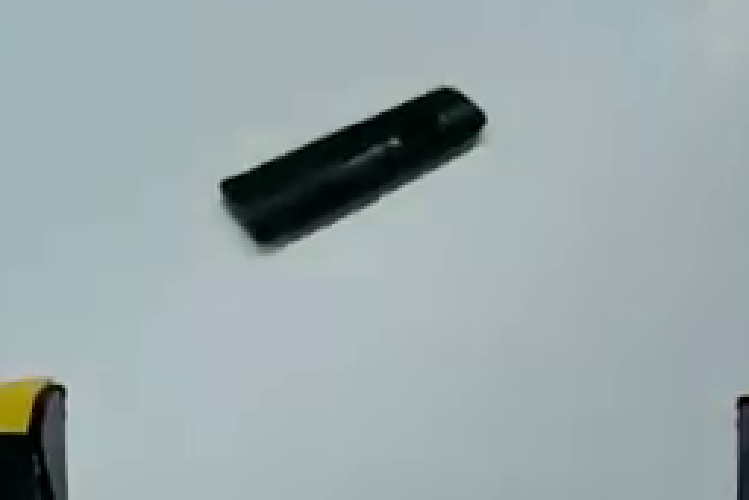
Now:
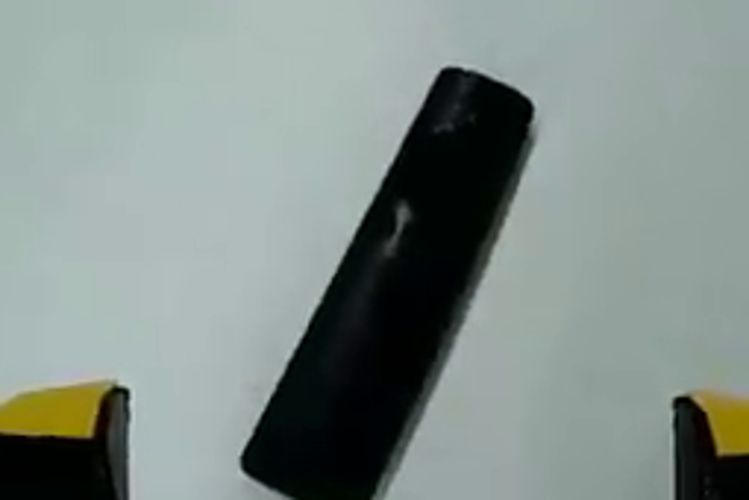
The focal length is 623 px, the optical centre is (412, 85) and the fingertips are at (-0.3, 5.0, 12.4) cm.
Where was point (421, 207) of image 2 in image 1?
[404, 142]
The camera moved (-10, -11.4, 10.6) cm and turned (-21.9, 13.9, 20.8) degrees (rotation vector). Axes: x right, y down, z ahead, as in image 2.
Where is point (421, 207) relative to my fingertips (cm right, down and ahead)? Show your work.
In image 1: (404, 142)
Lens distortion: small
Without the rotation = (404, 142) rotated by (21.9, -13.9, -20.8) degrees = (225, -71)
Shift in y = -71 − 207 = -278 px
Pixels from centre = -71 − 85 = -156 px
Depth = (focal length × move down − pixels from centre × move ahead) / shift = (623 × (-11.4) − (-156) × 10.6) / (-278) = (-7102.2 − (-1653.6)) / (-278) = -5448.6 / (-278) = 19.6 cm
Right of the camera = (x − centre x) × depth / focal length = (421 − 412) × 19.6 / 623 = 0.3 cm
Down from the camera = (y − centre y) × depth / focal length = (207 − 85) × 19.6 / 623 = 3.8 cm
Offset = (right, down, depth) − fingertips = (0.3, 3.8, 19.6) − (-0.3, 5.0, 12.4) = (0.6, -1.2, 7.2) cm
Is that point where the fingertips would close? no
